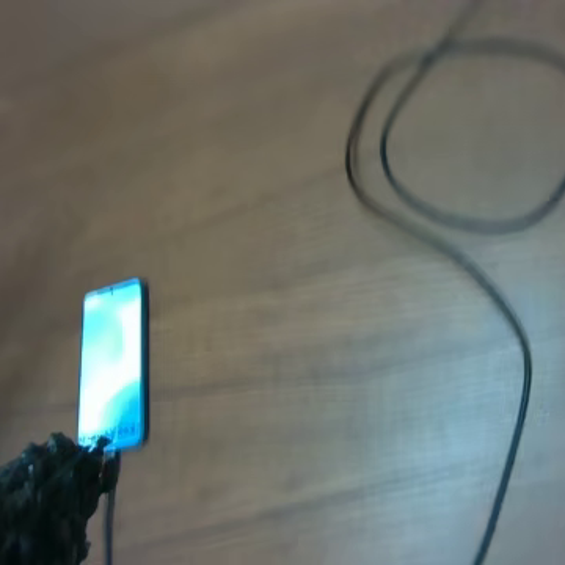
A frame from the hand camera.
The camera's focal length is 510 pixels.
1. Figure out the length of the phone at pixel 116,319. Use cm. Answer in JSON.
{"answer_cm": 16.0}
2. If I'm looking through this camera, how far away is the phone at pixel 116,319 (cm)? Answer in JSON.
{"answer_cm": 49.7}
